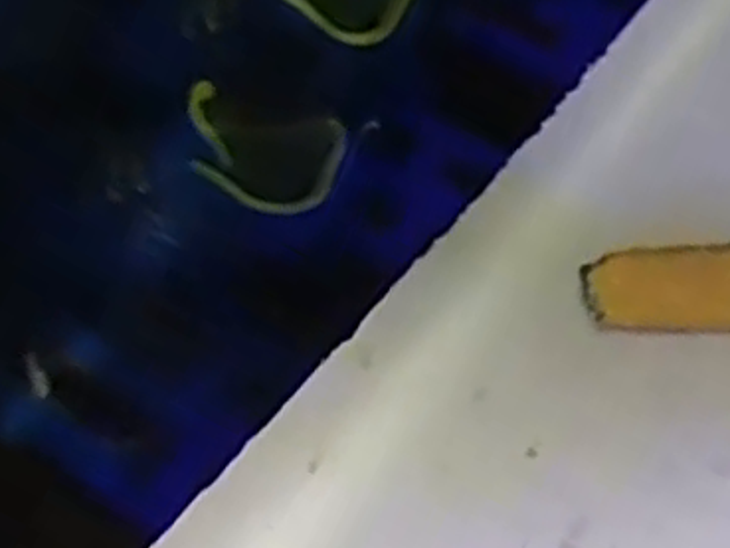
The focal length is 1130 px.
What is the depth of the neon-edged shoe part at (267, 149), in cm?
42.3
